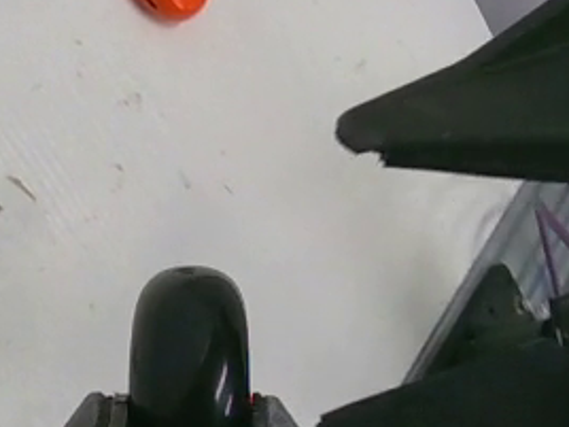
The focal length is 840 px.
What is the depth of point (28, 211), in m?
0.364
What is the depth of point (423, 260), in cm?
56.4
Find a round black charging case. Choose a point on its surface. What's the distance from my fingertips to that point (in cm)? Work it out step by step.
Where the fingertips would meet: at (192, 413), depth ≈ 14.9 cm
Round black charging case: at (187, 364), depth ≈ 12.9 cm
Ahead = object depth - fingertip depth = 12.9 - 14.9 = -2.0 cm
Right of the fingertips ≈ -0.1 cm
Down from the fingertips ≈ -1.0 cm
Distance = sqrt(ahead^2 + right^2 + down^2) = sqrt((-2.0)^2 + (-0.1)^2 + (-1.0)^2) = 2.2 cm
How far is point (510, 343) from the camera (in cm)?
57.4
